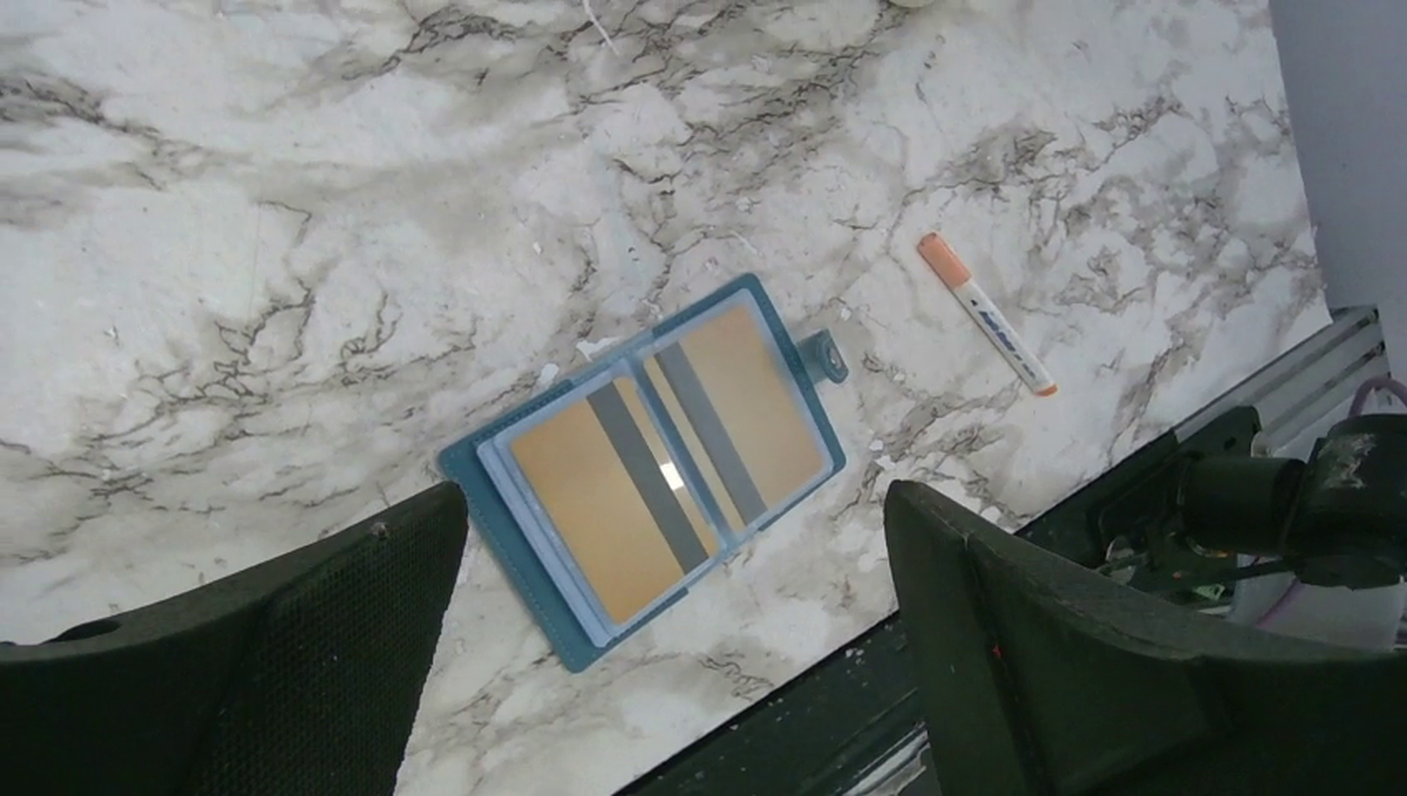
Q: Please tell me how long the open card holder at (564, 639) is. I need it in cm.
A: My estimate is 16.2 cm.
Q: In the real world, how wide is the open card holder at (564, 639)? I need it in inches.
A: I'd put it at 4.2 in.
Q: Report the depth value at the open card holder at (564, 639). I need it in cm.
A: It's 28.1 cm away.
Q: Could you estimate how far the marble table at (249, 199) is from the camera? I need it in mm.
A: It's roughly 237 mm from the lens.
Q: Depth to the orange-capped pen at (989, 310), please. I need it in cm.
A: It's about 38.8 cm away.
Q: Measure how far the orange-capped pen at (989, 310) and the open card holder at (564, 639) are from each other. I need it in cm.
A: The distance is about 27.4 cm.
